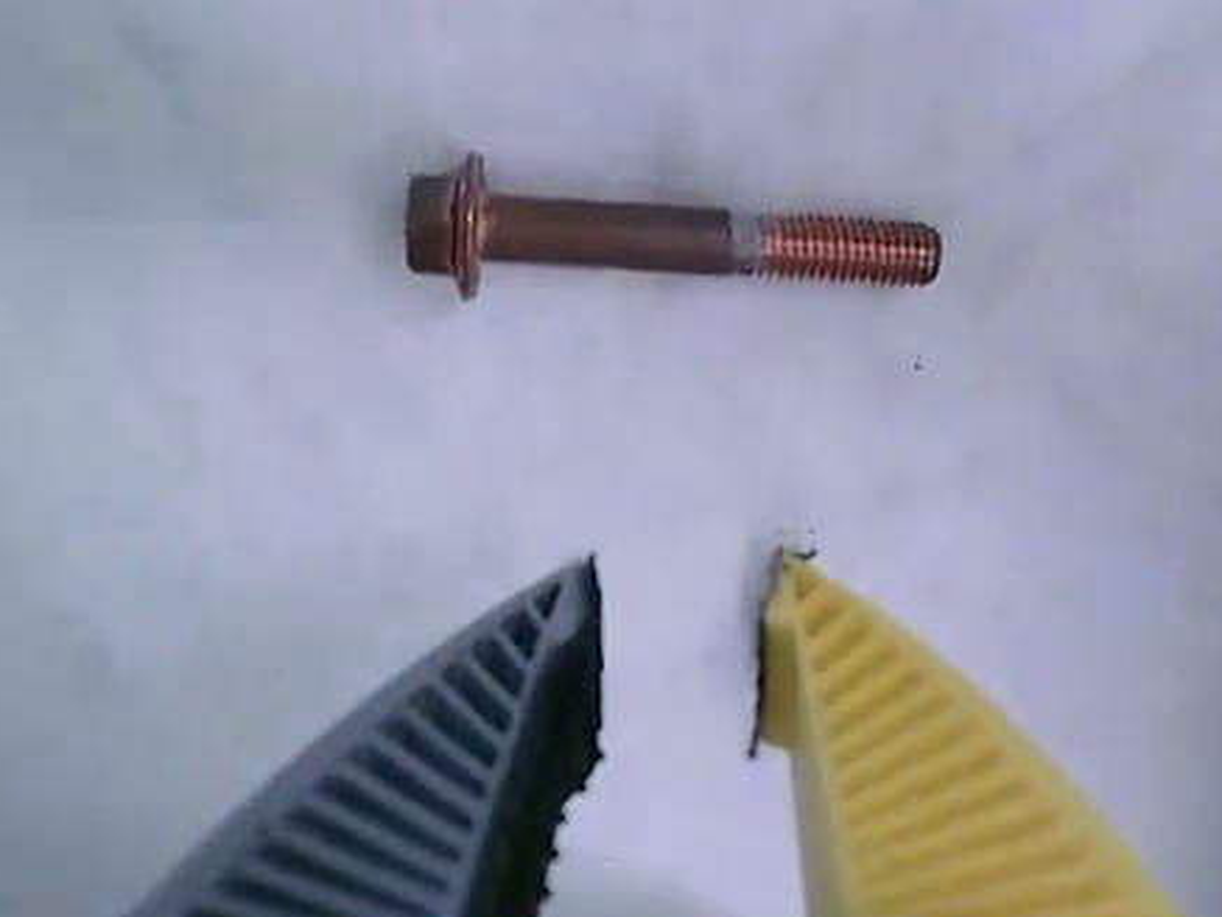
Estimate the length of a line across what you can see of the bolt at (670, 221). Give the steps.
Physical size ≈ 6.4 cm
Edge pixels: (403, 228), (876, 216)
Apparent size = sqrt((876 - 403)^2 + (228 - 216)^2) = 473 px
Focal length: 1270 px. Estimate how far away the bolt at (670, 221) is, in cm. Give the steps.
Depth = focal length * physical size / apparent size = 1270 * 6.4 / 473 = 17.2 cm
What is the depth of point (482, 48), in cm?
16.5
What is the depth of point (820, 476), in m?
0.195
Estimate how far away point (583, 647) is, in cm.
12.0
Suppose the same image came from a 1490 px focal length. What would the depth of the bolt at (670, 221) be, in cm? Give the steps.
Depth = focal length * physical size / apparent size = 1490 * 6.4 / 473 = 20.2 cm
